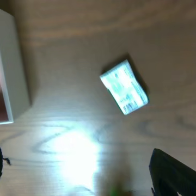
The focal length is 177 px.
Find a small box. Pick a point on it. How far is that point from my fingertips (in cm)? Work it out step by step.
Where the fingertips would meet: pixel (73, 162), depth ≈ 9.5 cm
Small box: pixel (124, 88), depth ≈ 31.9 cm
Ahead = object depth - fingertip depth = 31.9 - 9.5 = 22.4 cm
Right of the fingertips ≈ 9.2 cm
Down from the fingertips ≈ -5.2 cm
Total distance = √(ahead² + right² + down²) = √(22.4² + 9.2² + (-5.2)²) = 24.8 cm
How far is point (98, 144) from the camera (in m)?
0.382
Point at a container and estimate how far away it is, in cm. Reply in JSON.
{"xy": [13, 81], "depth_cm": 30.9}
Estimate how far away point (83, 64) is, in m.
0.351
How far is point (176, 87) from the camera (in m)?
0.338
